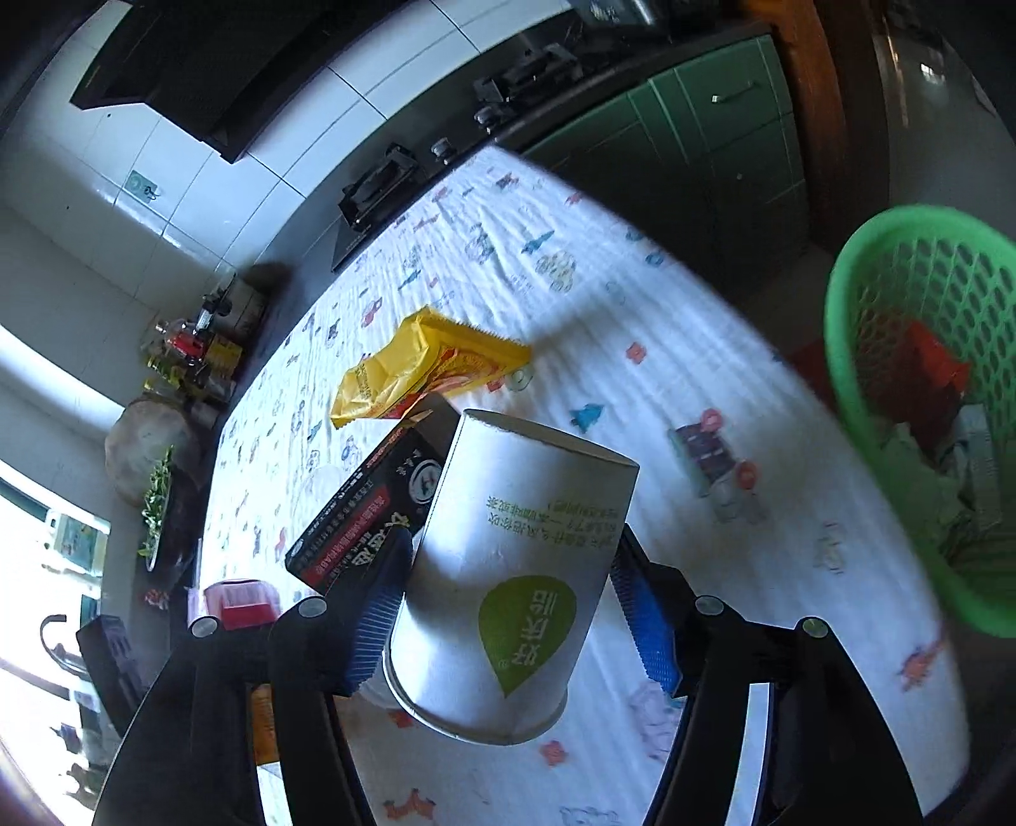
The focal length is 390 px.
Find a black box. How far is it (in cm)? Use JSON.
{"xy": [375, 502], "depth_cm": 19.7}
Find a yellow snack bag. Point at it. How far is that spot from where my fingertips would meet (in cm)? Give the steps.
Where the fingertips would meet: at (509, 540), depth ~ 12.9 cm
Yellow snack bag: at (432, 363), depth ~ 18.7 cm
Ahead = object depth - fingertip depth = 18.7 - 12.9 = 5.8 cm
Right of the fingertips ~ -3.7 cm
Down from the fingertips ~ -7.0 cm
Total distance = sqrt(ahead**2 + right**2 + down**2) = sqrt(5.8**2 + (-3.7)**2 + (-7.0)**2) = 9.8 cm
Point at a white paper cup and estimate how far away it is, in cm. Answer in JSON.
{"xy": [515, 560], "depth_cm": 8.5}
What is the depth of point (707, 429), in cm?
15.8
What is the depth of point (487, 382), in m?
0.24
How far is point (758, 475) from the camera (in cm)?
13.7
